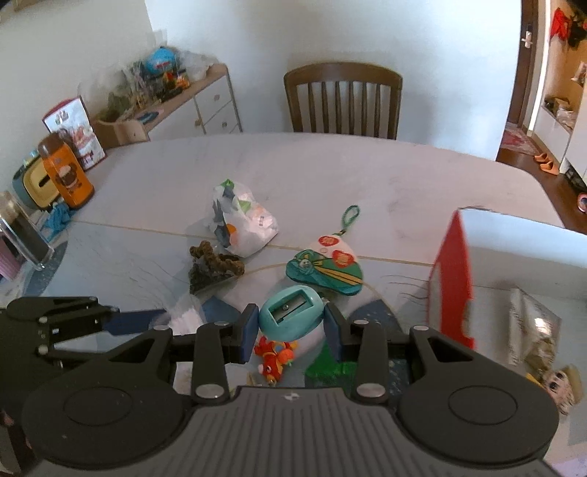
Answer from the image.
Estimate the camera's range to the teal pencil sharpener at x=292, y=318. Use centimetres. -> The camera is 13.4 centimetres from the teal pencil sharpener at x=292, y=318.
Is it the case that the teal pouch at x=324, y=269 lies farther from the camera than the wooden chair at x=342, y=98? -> no
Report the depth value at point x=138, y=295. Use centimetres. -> That's 32.9 centimetres.
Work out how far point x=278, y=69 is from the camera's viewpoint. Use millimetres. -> It's 1022 millimetres away.
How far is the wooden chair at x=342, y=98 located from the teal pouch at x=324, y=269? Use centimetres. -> 95.4 centimetres
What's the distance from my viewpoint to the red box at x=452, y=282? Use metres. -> Around 0.200 metres.
